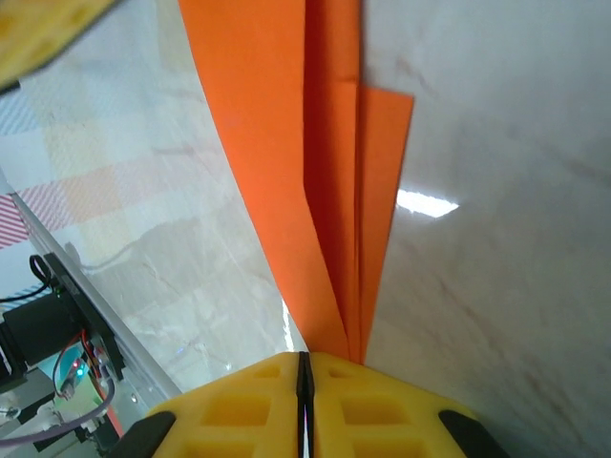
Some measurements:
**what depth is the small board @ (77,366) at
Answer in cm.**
42.7

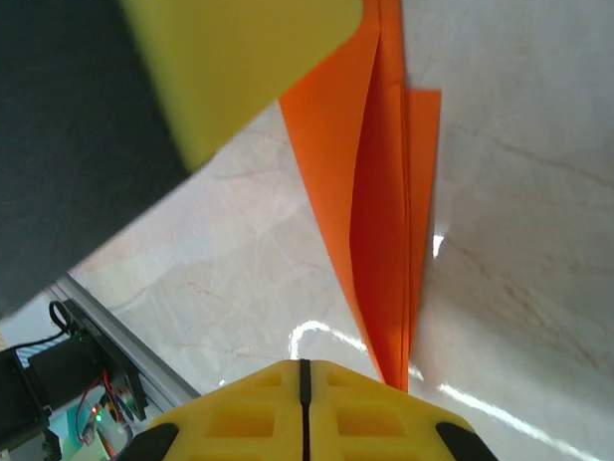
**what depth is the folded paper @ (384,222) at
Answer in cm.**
10.3

